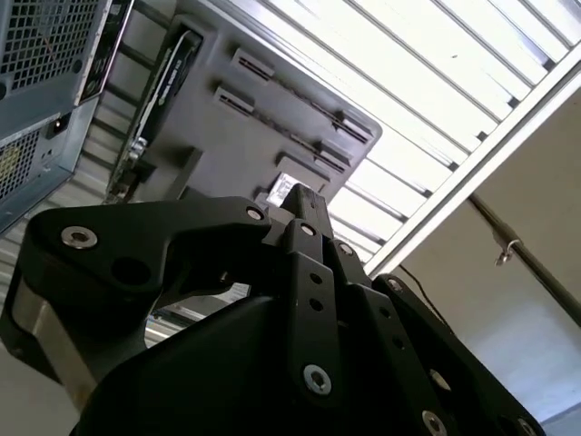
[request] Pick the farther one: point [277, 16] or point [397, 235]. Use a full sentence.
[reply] Checking point [277, 16] against point [397, 235], the farther from the camera turns out to be point [397, 235].
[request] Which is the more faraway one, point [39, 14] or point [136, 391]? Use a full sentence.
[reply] In this photo, of point [39, 14] and point [136, 391], the more distant one is point [39, 14].
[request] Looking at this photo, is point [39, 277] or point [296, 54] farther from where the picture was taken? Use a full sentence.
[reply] Seen from the camera, of point [39, 277] and point [296, 54] the further one is point [296, 54].
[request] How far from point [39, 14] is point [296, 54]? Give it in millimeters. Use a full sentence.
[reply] The distance separating point [296, 54] and point [39, 14] is roughly 196 mm.
